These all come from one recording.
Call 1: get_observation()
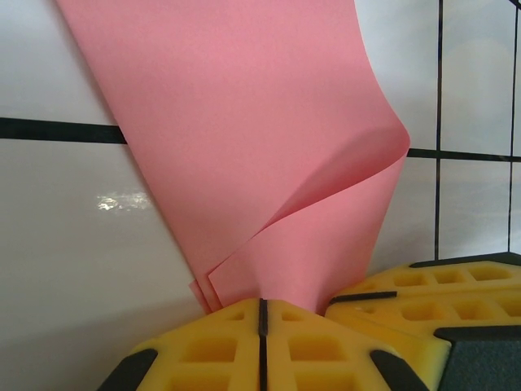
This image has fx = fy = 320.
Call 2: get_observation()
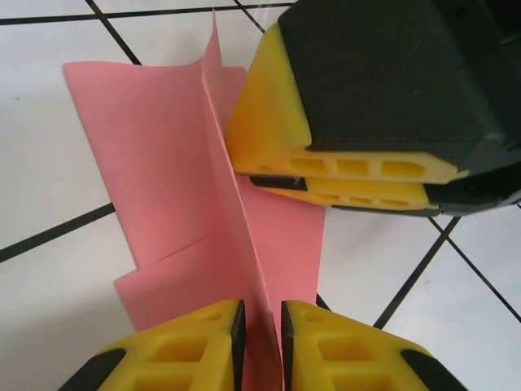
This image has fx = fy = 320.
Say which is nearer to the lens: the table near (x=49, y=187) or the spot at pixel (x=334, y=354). the spot at pixel (x=334, y=354)
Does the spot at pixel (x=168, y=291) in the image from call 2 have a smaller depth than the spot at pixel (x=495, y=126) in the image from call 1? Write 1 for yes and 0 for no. 1
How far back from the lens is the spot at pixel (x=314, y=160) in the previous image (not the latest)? 10.7 centimetres
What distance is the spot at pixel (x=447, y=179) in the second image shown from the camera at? 7.9 centimetres
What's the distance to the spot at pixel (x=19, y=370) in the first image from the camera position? 6.4 centimetres
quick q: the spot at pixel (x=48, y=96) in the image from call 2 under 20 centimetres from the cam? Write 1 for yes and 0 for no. 1
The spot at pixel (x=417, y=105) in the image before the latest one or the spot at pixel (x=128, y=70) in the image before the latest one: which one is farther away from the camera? the spot at pixel (x=417, y=105) in the image before the latest one
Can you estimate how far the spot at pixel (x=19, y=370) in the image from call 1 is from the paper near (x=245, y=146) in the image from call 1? 7.1 centimetres
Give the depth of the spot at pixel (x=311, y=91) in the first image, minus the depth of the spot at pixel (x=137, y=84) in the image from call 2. -4.5 centimetres
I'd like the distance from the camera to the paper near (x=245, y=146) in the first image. 9.2 centimetres
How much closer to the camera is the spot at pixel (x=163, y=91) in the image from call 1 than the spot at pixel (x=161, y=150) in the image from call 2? 6.1 centimetres
